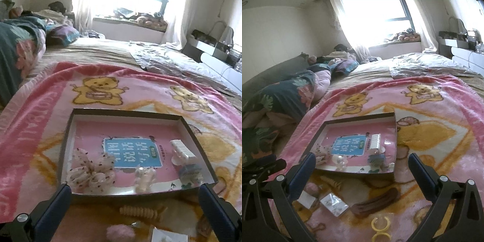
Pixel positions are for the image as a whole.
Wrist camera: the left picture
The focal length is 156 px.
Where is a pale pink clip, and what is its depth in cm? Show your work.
Location: (145, 178)
Endpoints: (134, 180), (154, 181)
Size in the image = sqrt((154 - 134)^2 + (181 - 180)^2) = 20 px
Actual size ≈ 3.4 cm
Depth = focal length * actual size / size in the image = 156 * 3.4 / 20 = 26.5 cm
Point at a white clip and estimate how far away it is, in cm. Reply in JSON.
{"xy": [182, 150], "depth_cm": 32.2}
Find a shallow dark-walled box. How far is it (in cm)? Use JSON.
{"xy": [128, 114], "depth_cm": 39.9}
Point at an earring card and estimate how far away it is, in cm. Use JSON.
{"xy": [169, 240], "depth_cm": 20.2}
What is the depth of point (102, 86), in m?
0.537
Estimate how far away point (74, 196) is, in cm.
21.2
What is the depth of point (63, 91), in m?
0.466
